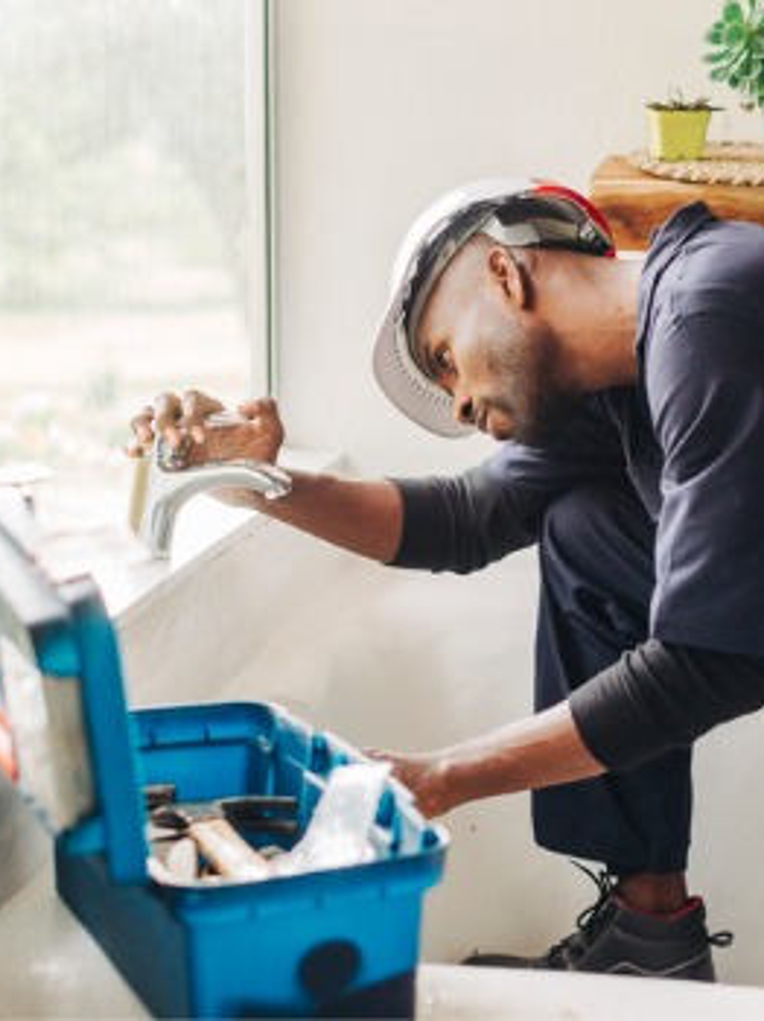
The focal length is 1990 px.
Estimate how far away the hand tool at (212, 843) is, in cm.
130.2
